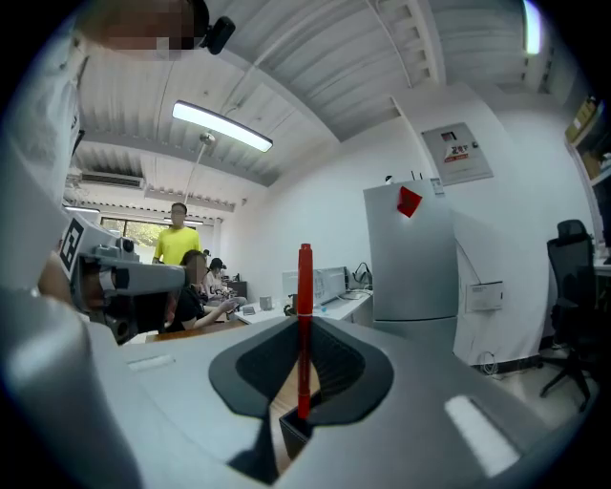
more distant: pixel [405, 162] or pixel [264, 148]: pixel [264, 148]
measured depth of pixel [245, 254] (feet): 10.6
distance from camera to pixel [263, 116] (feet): 4.8
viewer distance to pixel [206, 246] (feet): 14.5
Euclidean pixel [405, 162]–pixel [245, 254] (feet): 11.1
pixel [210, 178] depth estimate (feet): 8.3
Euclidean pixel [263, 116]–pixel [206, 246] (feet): 14.8
